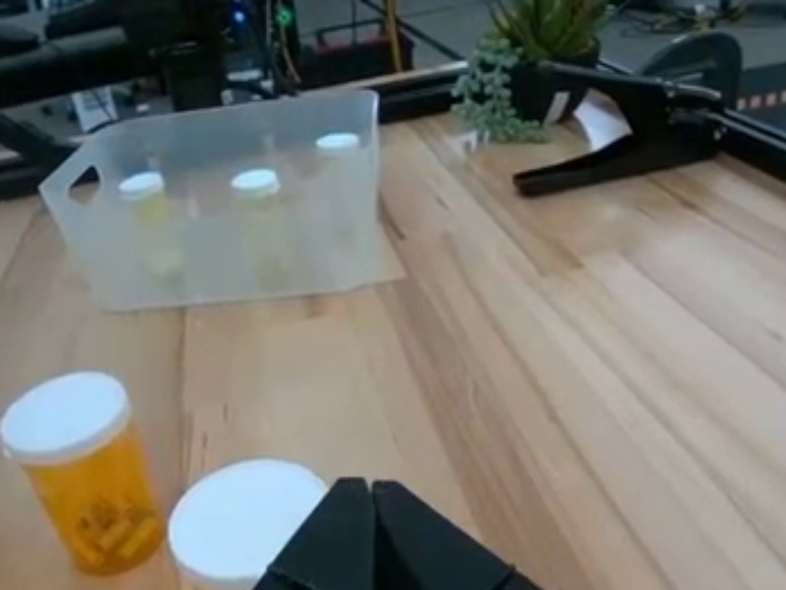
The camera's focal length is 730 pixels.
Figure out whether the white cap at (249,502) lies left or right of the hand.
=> Left.
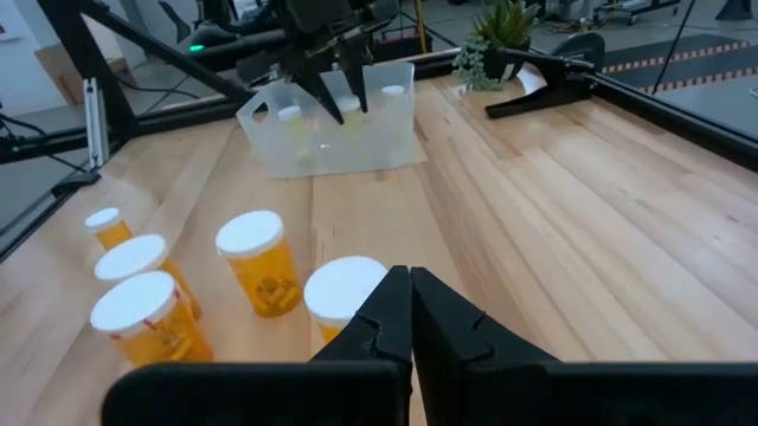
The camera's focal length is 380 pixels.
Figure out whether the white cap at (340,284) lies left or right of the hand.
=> Left.
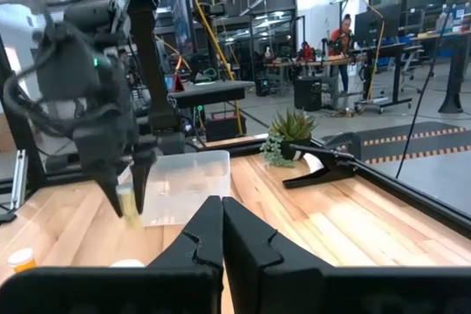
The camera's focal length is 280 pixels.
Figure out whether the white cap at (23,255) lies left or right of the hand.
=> Left.
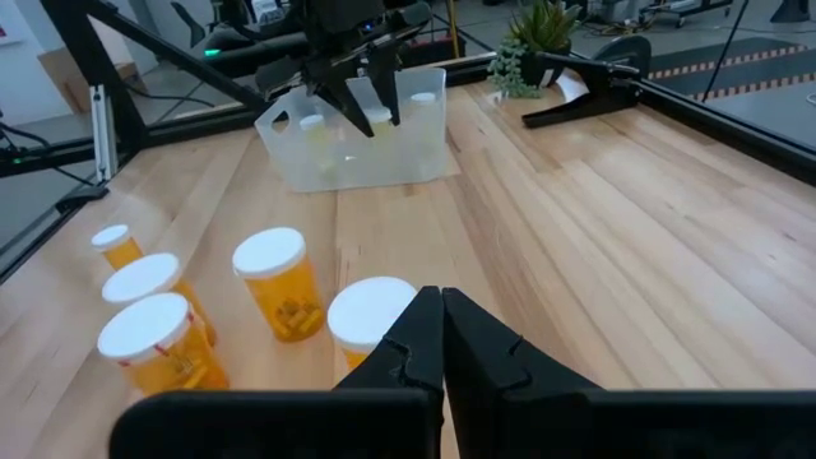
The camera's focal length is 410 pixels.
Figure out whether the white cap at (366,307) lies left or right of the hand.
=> Left.
